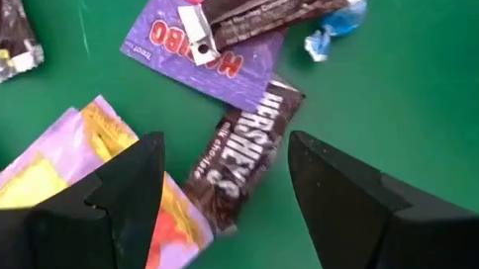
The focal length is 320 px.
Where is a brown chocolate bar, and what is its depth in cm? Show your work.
Position in the image: (236, 160)
Endpoints: (205, 214), (281, 81)
Span in the image = sqrt((281 - 205)**2 + (214 - 81)**2) = 153 px
True span ~ 6.6 cm
Depth = focal length * true span / span in the image = 320 * 6.6 / 153 = 13.8 cm
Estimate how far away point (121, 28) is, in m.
0.17
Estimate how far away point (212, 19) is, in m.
0.14
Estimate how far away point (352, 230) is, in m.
0.07
